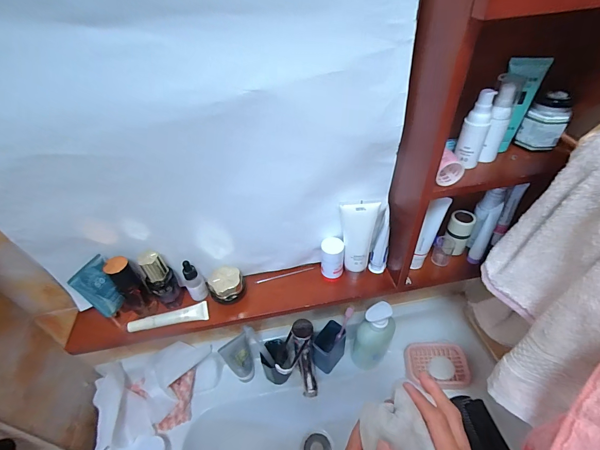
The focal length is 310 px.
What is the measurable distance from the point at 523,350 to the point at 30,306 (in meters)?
0.701

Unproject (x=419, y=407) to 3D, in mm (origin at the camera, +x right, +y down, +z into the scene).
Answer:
(120, 183, 316)

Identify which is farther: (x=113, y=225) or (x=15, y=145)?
(x=113, y=225)

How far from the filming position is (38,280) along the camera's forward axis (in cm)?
48.2

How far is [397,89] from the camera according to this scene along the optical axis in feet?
1.203

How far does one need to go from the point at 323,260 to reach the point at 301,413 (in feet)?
1.439

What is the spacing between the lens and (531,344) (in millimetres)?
364

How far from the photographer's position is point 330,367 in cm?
71.1

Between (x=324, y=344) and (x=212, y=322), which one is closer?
(x=212, y=322)

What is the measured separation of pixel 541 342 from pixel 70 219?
57.9 cm

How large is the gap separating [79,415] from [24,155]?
1.794 ft

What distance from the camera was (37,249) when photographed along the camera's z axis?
1.361ft

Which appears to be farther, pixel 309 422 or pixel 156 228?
pixel 309 422

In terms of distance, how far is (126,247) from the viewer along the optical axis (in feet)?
1.486

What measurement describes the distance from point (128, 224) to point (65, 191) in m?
0.086

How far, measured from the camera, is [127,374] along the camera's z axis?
2.128ft

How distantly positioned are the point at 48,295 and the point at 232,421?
444 millimetres

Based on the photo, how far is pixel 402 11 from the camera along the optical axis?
0.320 meters

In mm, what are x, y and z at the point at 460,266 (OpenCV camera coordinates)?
(285, 74, 560)

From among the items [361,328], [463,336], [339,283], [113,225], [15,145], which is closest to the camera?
[15,145]

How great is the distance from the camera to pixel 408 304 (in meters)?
0.750

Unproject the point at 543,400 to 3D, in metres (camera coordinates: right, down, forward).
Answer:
(0.297, 0.215, 0.383)

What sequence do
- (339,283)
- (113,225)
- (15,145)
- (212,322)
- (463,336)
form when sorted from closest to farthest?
(15,145) < (113,225) < (212,322) < (339,283) < (463,336)
